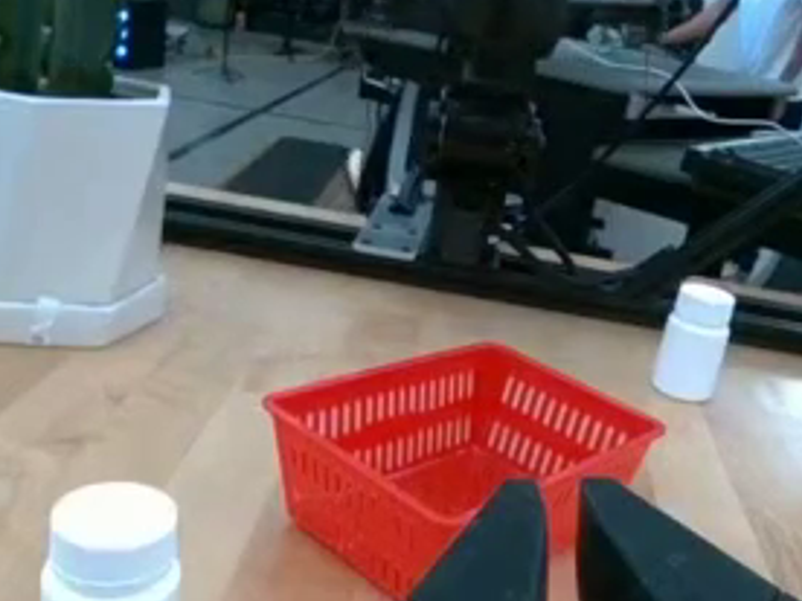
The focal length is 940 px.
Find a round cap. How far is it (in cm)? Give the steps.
Pixel: (114, 518)
Opposite edges: (50, 534), (175, 534)
Apparent size = 175 - 50 = 125 px
True size ≈ 3.4 cm
Distance = focal length × true size / apparent size = 940 × 3.4 / 125 = 25.6 cm
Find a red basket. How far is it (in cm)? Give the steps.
Pixel: (411, 434)
Opposite edges: (288, 507), (646, 418)
Apparent size = √((646 - 288)² + (507 - 418)²) = 369 px
True size ≈ 17.0 cm
Distance = focal length × true size / apparent size = 940 × 17.0 / 369 = 43.3 cm
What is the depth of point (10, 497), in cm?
39.7
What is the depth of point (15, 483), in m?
0.406
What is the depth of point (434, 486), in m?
0.463
